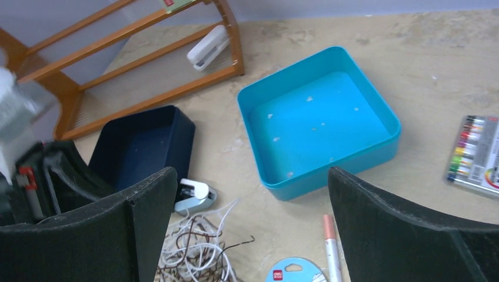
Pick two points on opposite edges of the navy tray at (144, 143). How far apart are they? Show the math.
Real size ≈ 19.8 cm
Edge pixels: (91, 156), (192, 140)
Size in the image = √((192 - 91)² + (156 - 140)²) = 102 px
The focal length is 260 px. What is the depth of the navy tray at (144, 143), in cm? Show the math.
Depth = focal length · real size / size in the image = 260 · 19.8 / 102 = 50.5 cm
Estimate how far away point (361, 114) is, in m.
0.38
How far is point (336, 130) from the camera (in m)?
0.38
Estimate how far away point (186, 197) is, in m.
0.41
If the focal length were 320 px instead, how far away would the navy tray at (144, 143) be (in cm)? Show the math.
Depth = focal length · real size / size in the image = 320 · 19.8 / 102 = 62.1 cm
